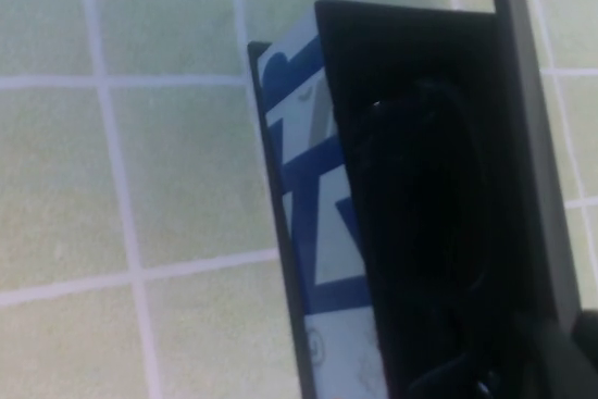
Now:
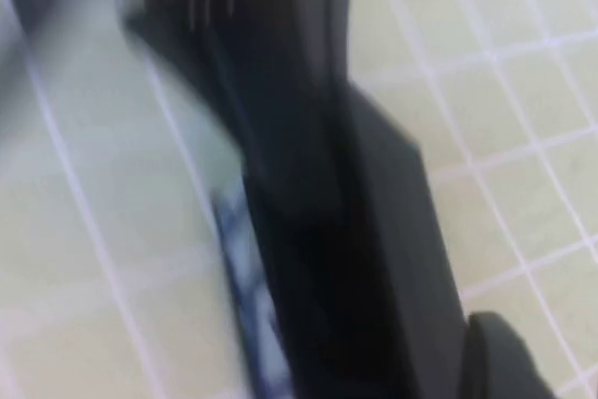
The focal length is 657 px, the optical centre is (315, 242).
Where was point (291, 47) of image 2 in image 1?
moved
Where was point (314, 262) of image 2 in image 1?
moved
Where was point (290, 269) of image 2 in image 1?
moved
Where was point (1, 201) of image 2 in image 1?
out of view
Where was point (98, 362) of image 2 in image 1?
[61, 170]
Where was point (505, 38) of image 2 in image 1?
out of view
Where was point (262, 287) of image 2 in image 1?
moved
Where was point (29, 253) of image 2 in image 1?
out of view
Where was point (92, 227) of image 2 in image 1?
out of view
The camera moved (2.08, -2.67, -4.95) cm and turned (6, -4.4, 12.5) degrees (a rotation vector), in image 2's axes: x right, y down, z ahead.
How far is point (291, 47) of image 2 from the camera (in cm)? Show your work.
In image 1: it moved, so can't triangulate
Depth ≈ 16.4 cm
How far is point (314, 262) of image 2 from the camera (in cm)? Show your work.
In image 1: it moved, so can't triangulate
Depth ≈ 19.9 cm
